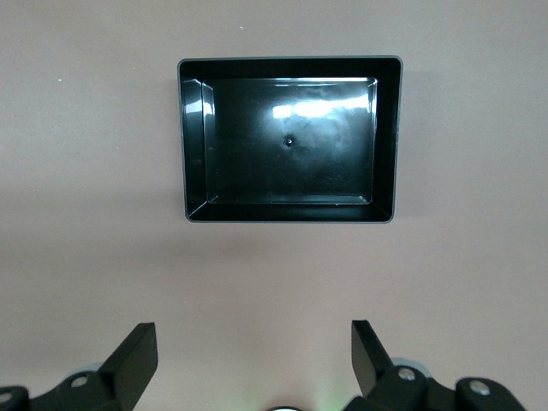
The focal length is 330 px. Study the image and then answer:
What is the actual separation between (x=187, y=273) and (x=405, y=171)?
44.9 cm

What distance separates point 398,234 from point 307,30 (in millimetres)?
390

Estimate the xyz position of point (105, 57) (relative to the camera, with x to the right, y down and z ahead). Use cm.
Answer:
(-30.0, -26.2, 57.7)

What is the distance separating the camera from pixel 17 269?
0.67 meters

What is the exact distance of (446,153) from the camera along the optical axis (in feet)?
1.89

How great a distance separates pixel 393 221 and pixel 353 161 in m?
0.13

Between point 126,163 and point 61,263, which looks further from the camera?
point 61,263

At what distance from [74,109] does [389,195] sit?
57.4cm

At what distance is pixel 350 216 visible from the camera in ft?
1.80

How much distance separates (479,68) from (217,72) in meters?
0.43

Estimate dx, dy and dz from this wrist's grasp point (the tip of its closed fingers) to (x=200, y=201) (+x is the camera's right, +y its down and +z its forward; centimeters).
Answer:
(-12.3, -6.9, 42.7)

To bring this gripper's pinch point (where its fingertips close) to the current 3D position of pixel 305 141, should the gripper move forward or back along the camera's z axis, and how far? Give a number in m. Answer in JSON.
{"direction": "forward", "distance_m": 0.424}

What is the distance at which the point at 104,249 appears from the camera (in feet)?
2.12

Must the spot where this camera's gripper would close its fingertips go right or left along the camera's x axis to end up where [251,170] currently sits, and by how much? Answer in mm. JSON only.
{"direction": "left", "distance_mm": 34}

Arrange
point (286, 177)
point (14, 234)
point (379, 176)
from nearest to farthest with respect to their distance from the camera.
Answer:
point (379, 176) → point (286, 177) → point (14, 234)

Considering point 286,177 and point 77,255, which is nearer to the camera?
point 286,177

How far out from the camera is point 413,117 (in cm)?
56.7

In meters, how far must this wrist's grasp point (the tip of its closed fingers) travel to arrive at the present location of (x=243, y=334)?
0.54

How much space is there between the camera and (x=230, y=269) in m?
0.64

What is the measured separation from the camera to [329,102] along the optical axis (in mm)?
573

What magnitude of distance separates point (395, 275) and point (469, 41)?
419 mm

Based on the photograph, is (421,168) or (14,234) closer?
(421,168)

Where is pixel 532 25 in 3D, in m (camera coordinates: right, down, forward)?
(0.410, -0.291, 0.528)

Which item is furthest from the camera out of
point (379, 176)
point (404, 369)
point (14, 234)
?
point (14, 234)

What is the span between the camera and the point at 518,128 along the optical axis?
55.8 centimetres

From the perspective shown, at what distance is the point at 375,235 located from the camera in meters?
0.61

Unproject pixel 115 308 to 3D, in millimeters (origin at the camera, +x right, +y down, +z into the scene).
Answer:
(-328, 207, 669)
